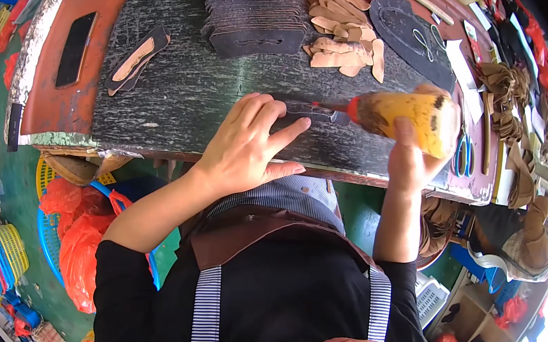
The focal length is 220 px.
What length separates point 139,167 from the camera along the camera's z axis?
97.1 centimetres

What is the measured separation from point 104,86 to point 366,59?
403 millimetres

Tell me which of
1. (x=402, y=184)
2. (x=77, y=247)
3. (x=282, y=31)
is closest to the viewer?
(x=402, y=184)

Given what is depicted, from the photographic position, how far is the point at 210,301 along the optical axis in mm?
172

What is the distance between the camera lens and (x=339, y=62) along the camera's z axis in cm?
28.0

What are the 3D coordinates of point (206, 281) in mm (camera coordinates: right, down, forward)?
(-68, 113, 194)

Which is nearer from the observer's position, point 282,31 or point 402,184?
point 402,184

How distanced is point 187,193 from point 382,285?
0.830 ft

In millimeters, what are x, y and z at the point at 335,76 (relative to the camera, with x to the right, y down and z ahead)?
(92, -140, 289)

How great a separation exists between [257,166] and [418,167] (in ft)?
0.581

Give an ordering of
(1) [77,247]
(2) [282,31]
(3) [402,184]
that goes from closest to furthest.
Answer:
(3) [402,184]
(2) [282,31]
(1) [77,247]

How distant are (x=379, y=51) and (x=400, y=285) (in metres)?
0.360

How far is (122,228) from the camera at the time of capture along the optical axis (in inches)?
9.41

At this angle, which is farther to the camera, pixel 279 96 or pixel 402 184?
pixel 279 96

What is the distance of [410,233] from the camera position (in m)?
0.261

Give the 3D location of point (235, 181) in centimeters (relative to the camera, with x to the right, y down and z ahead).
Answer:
(-4.6, 1.2, 25.8)

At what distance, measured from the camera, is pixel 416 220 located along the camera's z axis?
0.258 m

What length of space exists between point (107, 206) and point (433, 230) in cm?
134.5

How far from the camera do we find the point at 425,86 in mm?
155

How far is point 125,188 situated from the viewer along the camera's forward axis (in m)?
1.019

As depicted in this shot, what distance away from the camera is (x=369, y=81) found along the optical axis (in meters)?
0.295

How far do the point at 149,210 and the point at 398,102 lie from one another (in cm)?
29.9

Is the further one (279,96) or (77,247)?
(77,247)
